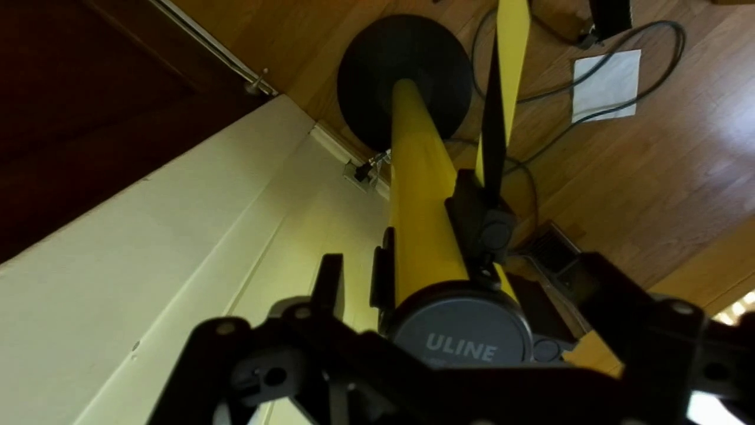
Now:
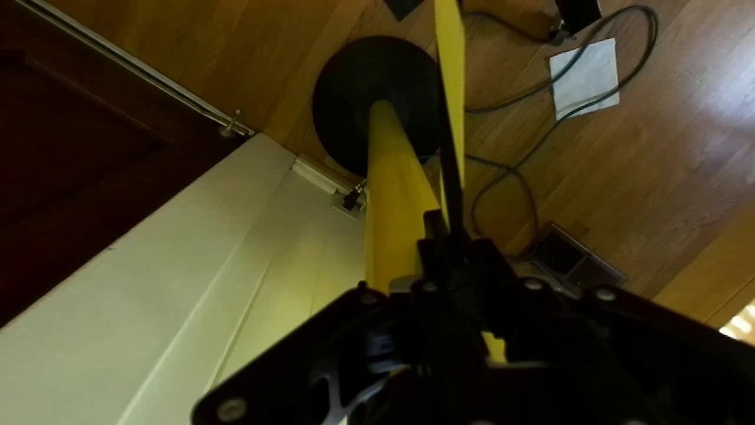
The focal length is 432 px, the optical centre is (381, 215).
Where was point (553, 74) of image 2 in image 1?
[576, 77]
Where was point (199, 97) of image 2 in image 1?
[229, 50]
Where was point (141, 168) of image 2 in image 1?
[171, 111]
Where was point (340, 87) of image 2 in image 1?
[367, 60]
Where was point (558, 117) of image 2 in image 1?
[573, 119]
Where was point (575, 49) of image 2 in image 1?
[601, 56]
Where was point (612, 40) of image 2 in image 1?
[638, 51]
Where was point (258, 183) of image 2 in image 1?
[277, 142]
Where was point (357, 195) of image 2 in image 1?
[369, 167]
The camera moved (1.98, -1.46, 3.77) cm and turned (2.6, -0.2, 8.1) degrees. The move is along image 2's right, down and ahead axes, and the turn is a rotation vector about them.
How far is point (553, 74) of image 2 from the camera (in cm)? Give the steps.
Match in image 1: (576, 77)
Lens distortion: small
Without the rotation = (576, 77) rotated by (-2.6, 0.2, -8.1) degrees = (555, 72)
Disparity in x = 555 - 553 = 2 px, too small to triangulate
Depth: about 108.1 cm
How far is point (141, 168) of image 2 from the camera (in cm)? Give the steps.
Match in image 1: (171, 111)
Lens distortion: small
Without the rotation = (171, 111) rotated by (-2.6, 0.2, -8.1) degrees = (164, 162)
Disparity in x = 164 - 141 = 23 px
Pixels from centre = 164 - 381 = -217 px
Depth = (focal length * move right - pixels from centre * move ahead) / disparity = (432 * 1.98 - (-217) * 3.77) / 23 = (855.36 - (-818.09)) / 23 = 1673.45 / 23 = 72.8 cm
